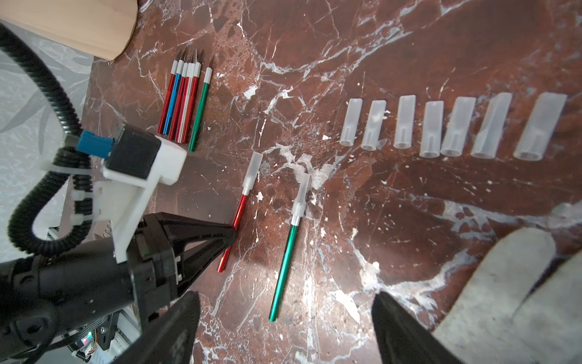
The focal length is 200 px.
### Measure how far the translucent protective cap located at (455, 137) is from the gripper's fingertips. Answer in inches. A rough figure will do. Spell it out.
Six inches.

